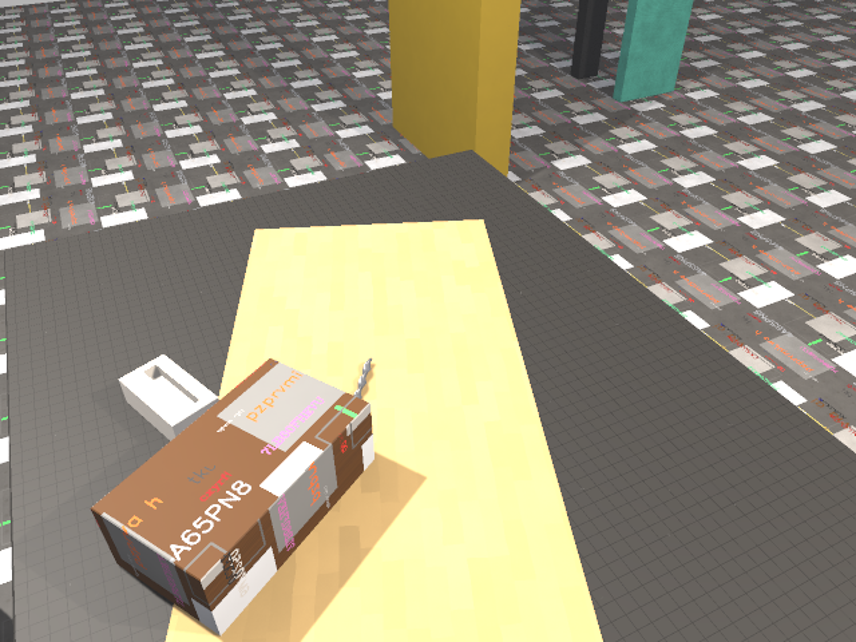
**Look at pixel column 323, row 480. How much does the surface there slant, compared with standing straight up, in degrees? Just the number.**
0

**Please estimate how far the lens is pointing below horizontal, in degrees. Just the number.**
38

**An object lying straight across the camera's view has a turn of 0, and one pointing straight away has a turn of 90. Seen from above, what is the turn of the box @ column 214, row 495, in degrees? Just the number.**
58

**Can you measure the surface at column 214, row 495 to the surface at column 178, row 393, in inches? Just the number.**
7

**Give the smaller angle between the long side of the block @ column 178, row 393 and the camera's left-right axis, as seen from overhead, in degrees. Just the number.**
42

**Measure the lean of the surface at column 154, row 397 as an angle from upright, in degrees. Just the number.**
89

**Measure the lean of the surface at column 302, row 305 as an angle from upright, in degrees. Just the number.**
90

